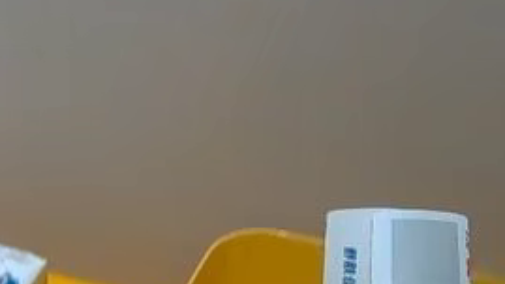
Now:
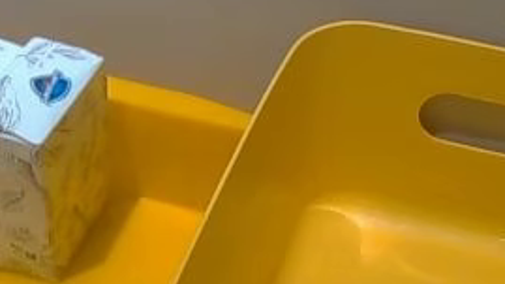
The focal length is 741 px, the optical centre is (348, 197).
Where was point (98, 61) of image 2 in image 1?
[42, 264]
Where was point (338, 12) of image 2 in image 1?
[246, 224]
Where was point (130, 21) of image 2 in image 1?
[69, 225]
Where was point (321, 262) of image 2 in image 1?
out of view
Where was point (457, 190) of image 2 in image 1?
out of view
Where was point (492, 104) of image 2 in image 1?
out of view
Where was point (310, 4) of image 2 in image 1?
[223, 217]
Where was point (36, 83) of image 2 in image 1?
out of view
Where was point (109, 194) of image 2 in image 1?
out of view
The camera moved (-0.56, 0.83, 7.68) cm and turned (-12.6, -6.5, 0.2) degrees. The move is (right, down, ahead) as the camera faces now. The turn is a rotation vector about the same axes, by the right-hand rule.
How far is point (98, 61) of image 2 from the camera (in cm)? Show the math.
Match in image 1: (42, 264)
Lens distortion: small
Corrected for the turn = (42, 264) rotated by (12.6, 6.5, -0.2) degrees = (136, 102)
Parallax in y = 102 − 61 = 41 px
Pixels from centre = 102 − 197 = -95 px
Depth = (focal length × move down − pixels from centre × move ahead) ÷ parallax = (741 × 0.83 − (-95) × 7.68) ÷ 41 = (615.03 − (-729.6)) ÷ 41 = 1344.63 ÷ 41 = 32.8 cm
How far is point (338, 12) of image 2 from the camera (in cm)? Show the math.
Match in image 1: (246, 224)
Lens distortion: small
Corrected for the turn = (246, 224) rotated by (12.6, 6.5, -0.2) degrees = (330, 60)
Parallax in y = 60 − 12 = 48 px
Pixels from centre = 60 − 197 = -137 px
Depth = (focal length × move down − pixels from centre × move ahead) ÷ parallax = (741 × 0.83 − (-137) × 7.68) ÷ 48 = (615.03 − (-1052.16)) ÷ 48 = 1667.19 ÷ 48 = 34.7 cm
